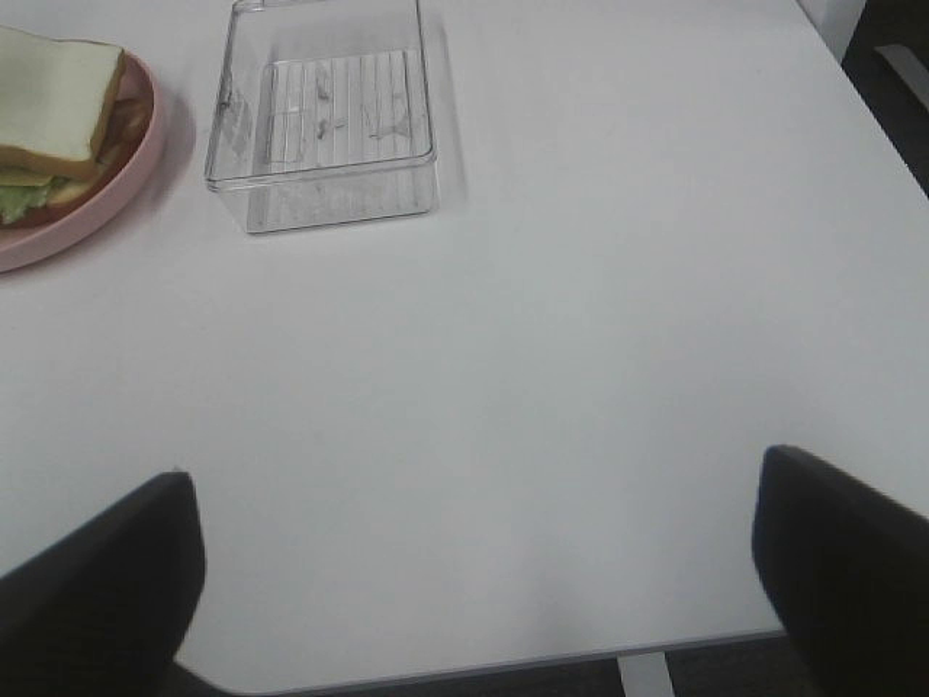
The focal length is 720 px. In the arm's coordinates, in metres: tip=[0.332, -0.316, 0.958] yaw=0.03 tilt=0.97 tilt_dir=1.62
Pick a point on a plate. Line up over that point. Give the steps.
Plate: pixel (23, 246)
Where the gripper would land: (463, 695)
Offset right in the picture ≈ -0.250 m
Offset up in the picture ≈ 0.233 m
Picture right, in the arm's axes = (cos(yaw), sin(yaw)) = (cos(0.03), sin(0.03)) = (1.000, 0.030)
Picture up, in the arm's axes = (-sin(yaw), cos(yaw)) = (-0.030, 1.000)
Move = offset right · picture right + offset up · picture up = -0.250 · (1.000, 0.030) + 0.233 · (-0.030, 1.000) = (-0.257, 0.226) m
Goal = tip + move = (0.332, -0.316) + (-0.257, 0.226) = (0.075, -0.090) m
Length of the move = √((-0.257)² + 0.226²) = 0.342 m
Lined up already (within 0.02 m)? 0.342 ≥ 0.02, so no
